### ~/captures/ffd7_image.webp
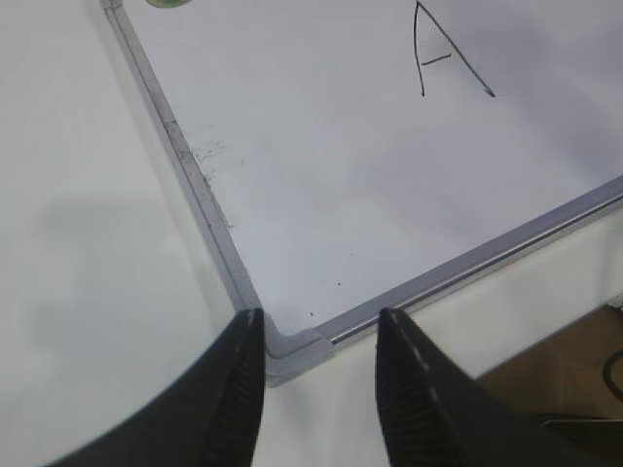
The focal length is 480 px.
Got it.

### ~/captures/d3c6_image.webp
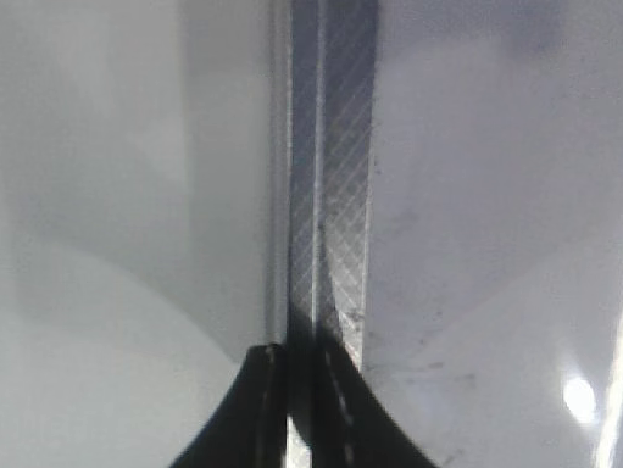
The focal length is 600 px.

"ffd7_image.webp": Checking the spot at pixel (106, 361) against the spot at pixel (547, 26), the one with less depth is the spot at pixel (106, 361).
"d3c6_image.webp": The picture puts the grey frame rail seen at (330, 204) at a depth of 11.9 centimeters.
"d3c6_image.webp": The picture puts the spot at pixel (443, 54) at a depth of 11.3 centimeters.
